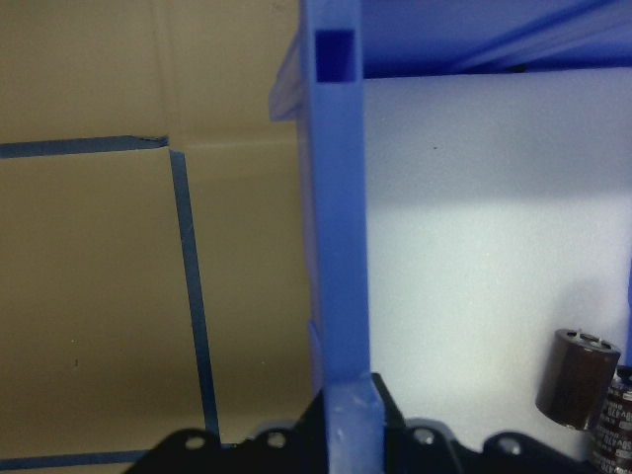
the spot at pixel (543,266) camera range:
292 millimetres
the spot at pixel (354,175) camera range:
104 millimetres
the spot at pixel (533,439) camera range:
108 millimetres
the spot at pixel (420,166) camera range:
275 millimetres
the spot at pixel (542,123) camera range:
273 millimetres
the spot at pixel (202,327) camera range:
343 millimetres
